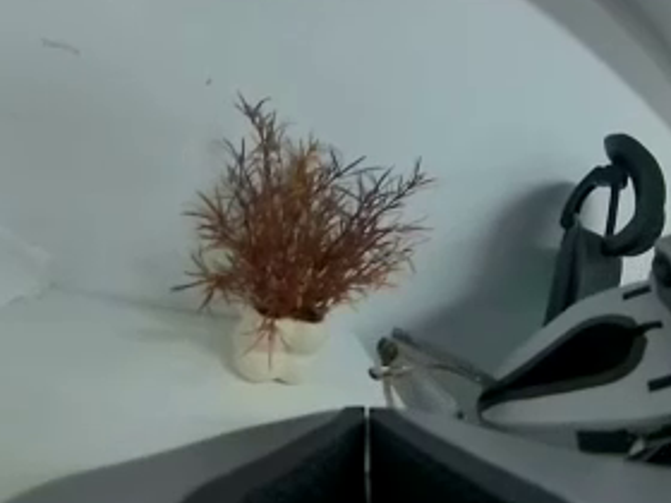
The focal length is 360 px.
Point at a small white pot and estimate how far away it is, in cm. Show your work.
Location: (281, 348)
Edges: (234, 342), (314, 356)
Size in pixels = √((314 − 234)² + (356 − 342)²) = 81 px
Physical size ≈ 8.2 cm
Depth = focal length × physical size / size in pixels = 360 × 8.2 / 81 = 36.4 cm
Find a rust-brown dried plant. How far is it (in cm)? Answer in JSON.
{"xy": [307, 231], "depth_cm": 33.2}
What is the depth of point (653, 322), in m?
0.144
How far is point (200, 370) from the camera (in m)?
0.336
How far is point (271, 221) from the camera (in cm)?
32.6
